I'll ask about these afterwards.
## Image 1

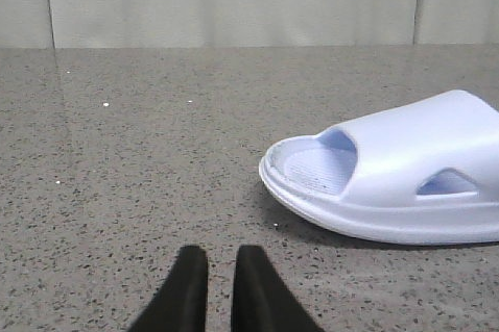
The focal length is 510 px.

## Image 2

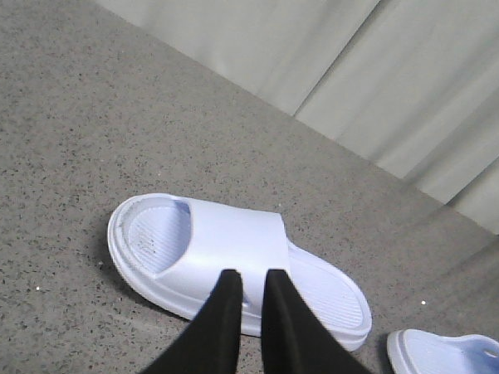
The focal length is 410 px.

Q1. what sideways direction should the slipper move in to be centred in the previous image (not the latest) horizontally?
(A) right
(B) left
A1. B

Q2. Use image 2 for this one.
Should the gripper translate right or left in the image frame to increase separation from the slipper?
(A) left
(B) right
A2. B

